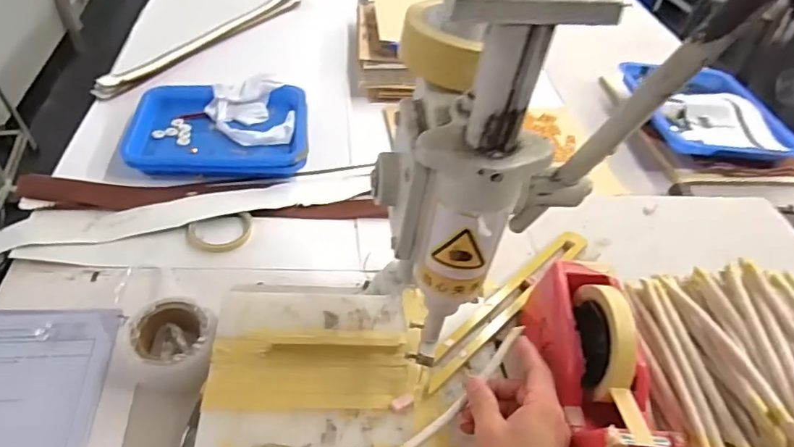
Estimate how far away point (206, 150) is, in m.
0.848
